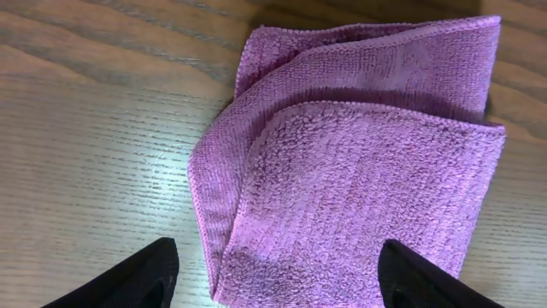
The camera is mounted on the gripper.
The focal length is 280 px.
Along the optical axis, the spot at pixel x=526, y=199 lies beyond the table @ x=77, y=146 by 3.2 cm.
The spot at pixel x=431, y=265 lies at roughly 7.4 cm from the camera.
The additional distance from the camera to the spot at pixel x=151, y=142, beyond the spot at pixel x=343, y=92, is 2.5 cm.
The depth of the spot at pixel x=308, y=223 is 15.5 cm.
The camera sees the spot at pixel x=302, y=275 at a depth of 16.6 cm.
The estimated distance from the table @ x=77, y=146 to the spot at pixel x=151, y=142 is 4.2 cm.
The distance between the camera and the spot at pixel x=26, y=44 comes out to 13.7 cm.
